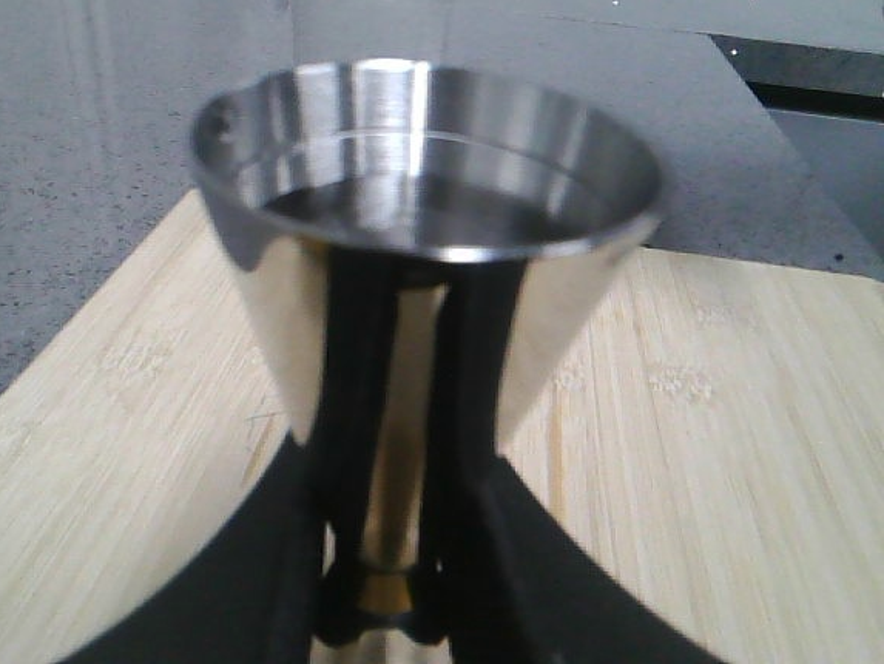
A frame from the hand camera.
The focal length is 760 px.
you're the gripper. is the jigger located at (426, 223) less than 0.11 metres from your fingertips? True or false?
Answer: True
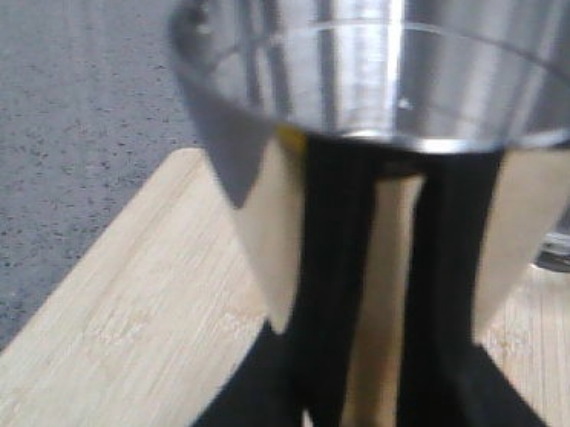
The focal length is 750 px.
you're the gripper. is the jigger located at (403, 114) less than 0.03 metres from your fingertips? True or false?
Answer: False
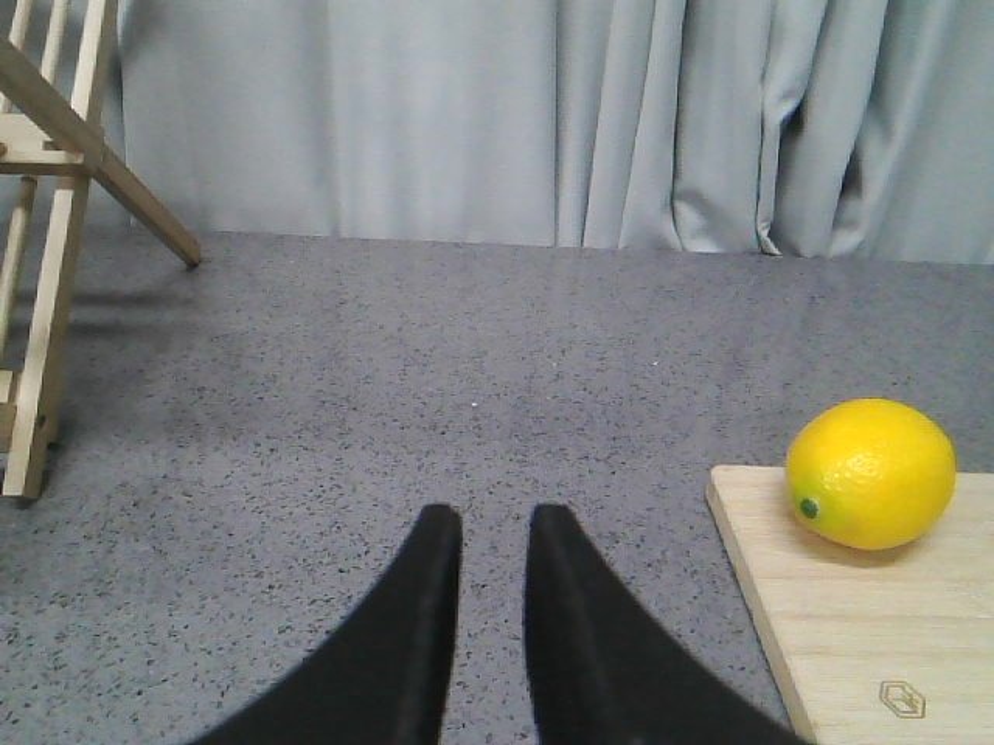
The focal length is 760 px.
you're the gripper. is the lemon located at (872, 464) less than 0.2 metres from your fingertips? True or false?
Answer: False
